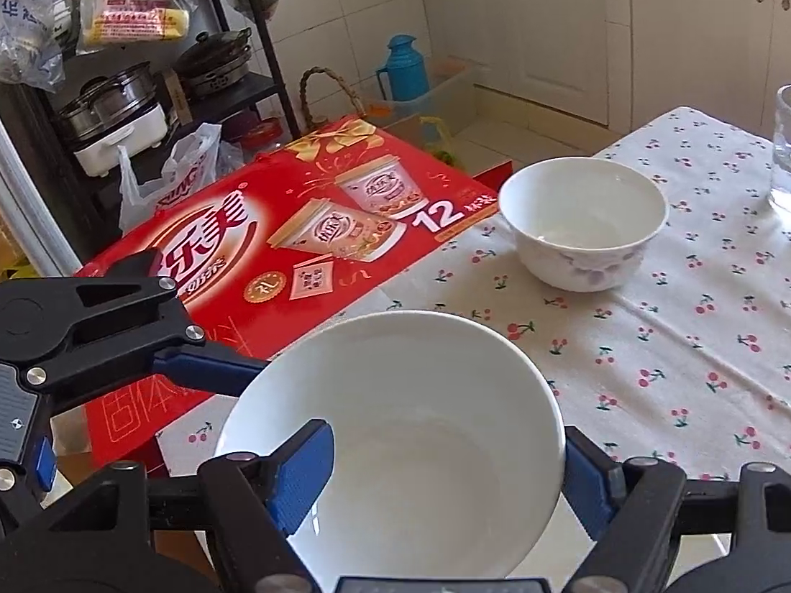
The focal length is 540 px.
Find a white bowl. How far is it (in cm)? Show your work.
Position in the image: (582, 220)
Edge pixels: (508, 224), (663, 224)
Apparent size = 663 - 508 = 155 px
True size ≈ 10.2 cm
Depth = focal length * true size / apparent size = 540 * 10.2 / 155 = 35.5 cm
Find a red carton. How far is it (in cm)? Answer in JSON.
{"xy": [315, 223], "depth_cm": 50.6}
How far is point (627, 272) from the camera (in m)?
0.323
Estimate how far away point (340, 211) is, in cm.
51.2
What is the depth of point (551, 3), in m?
1.278
